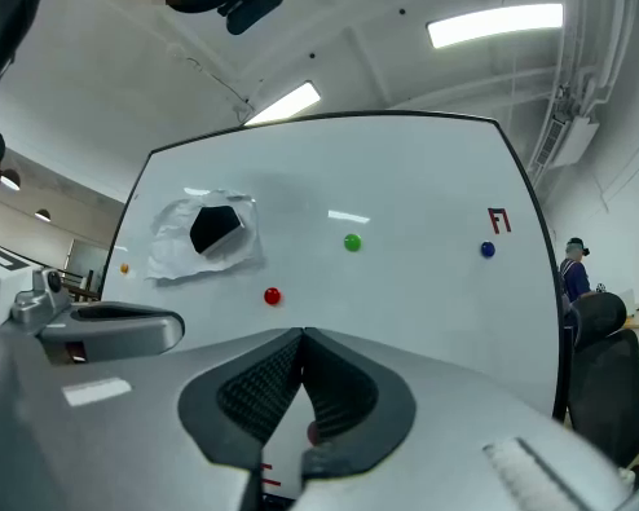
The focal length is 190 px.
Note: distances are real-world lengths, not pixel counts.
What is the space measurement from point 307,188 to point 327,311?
250 millimetres

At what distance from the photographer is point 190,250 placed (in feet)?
1.27

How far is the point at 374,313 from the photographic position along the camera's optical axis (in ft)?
1.04

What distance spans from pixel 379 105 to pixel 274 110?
1.50 meters

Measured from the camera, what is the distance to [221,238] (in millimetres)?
364

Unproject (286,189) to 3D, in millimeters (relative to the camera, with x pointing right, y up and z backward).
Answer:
(-71, 143, -401)

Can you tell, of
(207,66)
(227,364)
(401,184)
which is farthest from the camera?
(207,66)

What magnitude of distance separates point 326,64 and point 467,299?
2599mm

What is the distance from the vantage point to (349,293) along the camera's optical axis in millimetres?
332

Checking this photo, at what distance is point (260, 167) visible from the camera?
1.405 feet

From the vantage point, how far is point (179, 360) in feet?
0.17

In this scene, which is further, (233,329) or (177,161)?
(177,161)

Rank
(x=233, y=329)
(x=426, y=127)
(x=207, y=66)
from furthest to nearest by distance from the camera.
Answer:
1. (x=207, y=66)
2. (x=426, y=127)
3. (x=233, y=329)

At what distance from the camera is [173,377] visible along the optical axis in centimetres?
4.4

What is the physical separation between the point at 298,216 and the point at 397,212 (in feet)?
0.64

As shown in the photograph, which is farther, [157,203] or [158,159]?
[158,159]

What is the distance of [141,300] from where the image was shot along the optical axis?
1.223 ft

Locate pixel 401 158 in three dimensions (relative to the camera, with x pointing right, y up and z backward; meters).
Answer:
(0.188, 0.212, -0.388)

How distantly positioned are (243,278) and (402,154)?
435 millimetres

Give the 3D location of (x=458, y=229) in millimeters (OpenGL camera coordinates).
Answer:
(269, 44, -334)

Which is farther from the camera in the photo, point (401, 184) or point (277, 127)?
point (277, 127)

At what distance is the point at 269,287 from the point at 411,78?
2745mm

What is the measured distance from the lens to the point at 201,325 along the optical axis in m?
0.34
